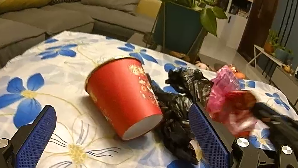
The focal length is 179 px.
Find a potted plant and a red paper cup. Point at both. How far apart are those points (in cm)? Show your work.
Potted plant: at (183, 10), depth ≈ 51.9 cm
Red paper cup: at (125, 98), depth ≈ 18.4 cm
Difference in the image plane ≈ 26.8 cm
Depth difference = 51.9 − 18.4 = 33.5 cm
Total distance = √(difference in the image plane² + depth difference²) = √(26.8² + 33.5²) = 42.9 cm
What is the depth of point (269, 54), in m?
2.058
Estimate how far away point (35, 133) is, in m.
0.080
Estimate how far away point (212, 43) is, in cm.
356.9
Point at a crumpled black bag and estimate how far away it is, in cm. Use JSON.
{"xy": [181, 110], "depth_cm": 19.9}
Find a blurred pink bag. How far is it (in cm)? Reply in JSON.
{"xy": [225, 83], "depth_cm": 27.2}
